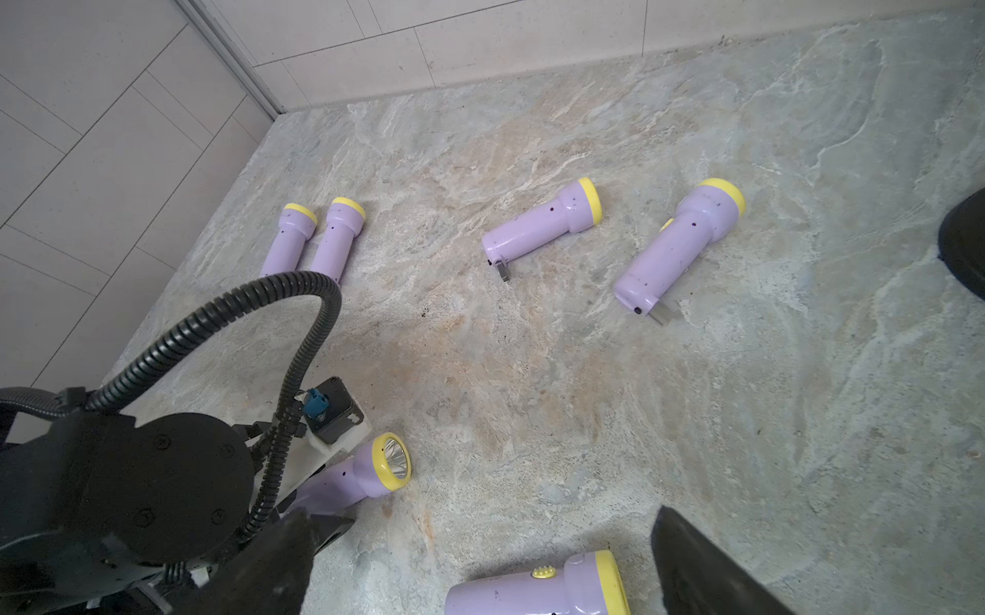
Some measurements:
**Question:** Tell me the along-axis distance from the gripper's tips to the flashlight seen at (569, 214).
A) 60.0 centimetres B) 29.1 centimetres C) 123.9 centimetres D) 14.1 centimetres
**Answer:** B) 29.1 centimetres

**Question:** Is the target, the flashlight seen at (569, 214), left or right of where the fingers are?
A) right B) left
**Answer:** A) right

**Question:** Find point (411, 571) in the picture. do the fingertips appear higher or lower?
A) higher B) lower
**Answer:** A) higher

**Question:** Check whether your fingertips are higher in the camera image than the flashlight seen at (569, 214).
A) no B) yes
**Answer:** A) no

